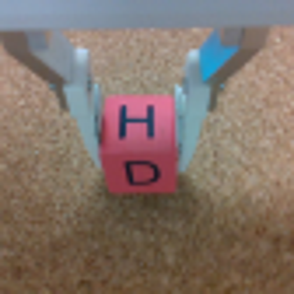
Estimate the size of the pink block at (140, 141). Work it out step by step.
Physical size ≈ 5.1 cm
Endpoints: (140, 96), (140, 190)
Size in the image = 190 - 96 = 94 px
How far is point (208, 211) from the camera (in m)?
0.195
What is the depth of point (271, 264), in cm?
17.8
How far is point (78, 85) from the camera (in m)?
0.144
